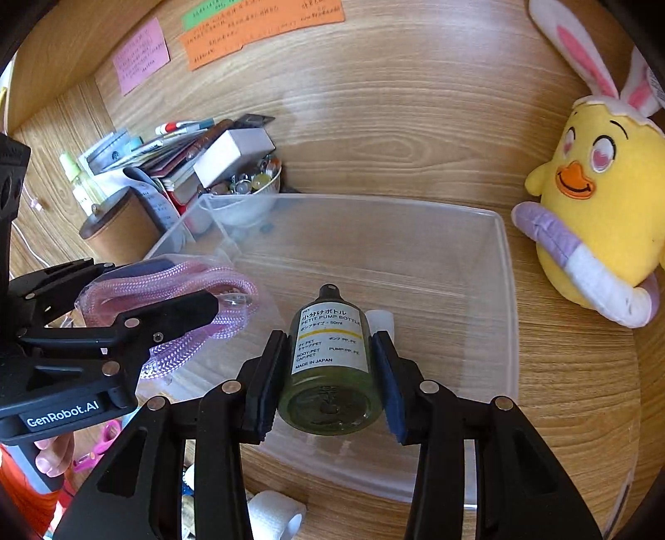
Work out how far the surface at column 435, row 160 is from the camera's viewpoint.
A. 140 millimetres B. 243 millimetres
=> B
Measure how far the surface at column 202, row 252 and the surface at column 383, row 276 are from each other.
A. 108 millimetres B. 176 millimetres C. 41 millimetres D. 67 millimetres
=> B
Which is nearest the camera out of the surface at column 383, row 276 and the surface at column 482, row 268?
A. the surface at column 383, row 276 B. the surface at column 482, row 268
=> B
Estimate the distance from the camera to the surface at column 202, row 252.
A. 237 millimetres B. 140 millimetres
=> A
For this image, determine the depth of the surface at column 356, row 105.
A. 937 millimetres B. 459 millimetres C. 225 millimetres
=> C
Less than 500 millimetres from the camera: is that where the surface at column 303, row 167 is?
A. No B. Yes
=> B
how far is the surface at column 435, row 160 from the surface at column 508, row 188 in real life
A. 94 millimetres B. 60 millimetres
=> A
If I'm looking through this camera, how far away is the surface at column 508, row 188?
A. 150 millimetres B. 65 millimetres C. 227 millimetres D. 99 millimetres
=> C
